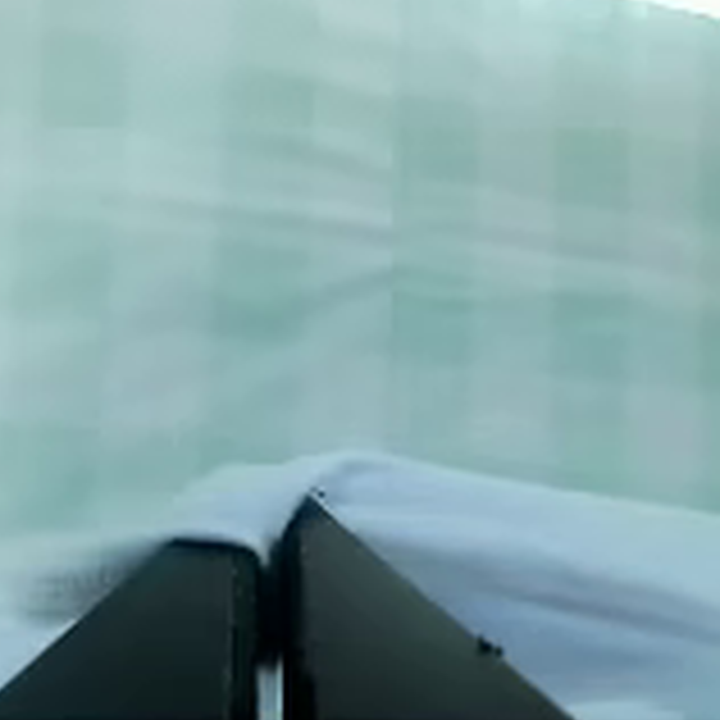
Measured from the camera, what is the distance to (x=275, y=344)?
0.449 m

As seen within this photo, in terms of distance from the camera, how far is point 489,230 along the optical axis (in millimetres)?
493

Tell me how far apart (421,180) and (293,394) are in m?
0.115

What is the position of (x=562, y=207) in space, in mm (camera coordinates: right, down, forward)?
(92, -70, 508)

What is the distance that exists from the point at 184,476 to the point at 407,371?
0.348 feet

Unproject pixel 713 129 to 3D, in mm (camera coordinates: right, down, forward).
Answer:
(171, -112, 545)

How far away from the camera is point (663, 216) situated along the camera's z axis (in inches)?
20.72

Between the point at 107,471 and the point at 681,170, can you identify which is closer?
the point at 107,471

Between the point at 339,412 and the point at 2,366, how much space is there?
0.136m

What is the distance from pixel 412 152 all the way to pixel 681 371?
160mm

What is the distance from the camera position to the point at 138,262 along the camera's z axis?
1.424ft

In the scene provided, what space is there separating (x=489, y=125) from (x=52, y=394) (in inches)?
9.13

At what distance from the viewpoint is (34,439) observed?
1.338 ft

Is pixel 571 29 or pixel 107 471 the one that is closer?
pixel 107 471

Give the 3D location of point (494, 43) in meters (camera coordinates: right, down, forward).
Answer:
(0.062, -0.146, 0.510)

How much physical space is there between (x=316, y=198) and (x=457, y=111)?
8.3cm

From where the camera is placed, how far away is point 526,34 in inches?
20.30

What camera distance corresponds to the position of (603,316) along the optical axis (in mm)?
505

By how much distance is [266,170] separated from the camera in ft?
1.510

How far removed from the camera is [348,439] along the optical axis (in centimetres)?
45.2

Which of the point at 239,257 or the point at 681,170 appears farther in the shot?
the point at 681,170
